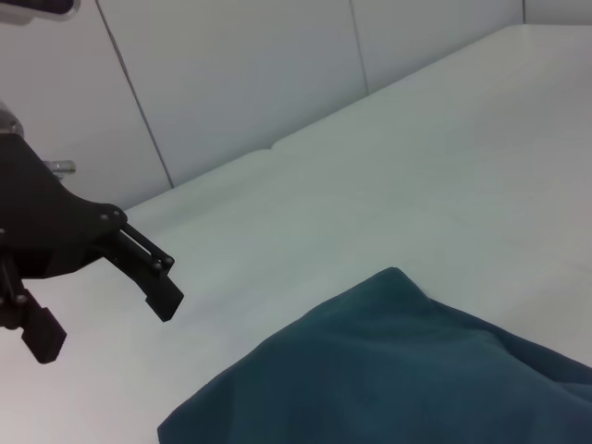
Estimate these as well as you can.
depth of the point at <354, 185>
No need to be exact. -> around 699 mm
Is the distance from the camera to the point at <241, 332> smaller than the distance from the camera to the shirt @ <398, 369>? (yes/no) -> no
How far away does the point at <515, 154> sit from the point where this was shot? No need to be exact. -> around 653 mm
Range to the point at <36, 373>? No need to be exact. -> around 544 mm
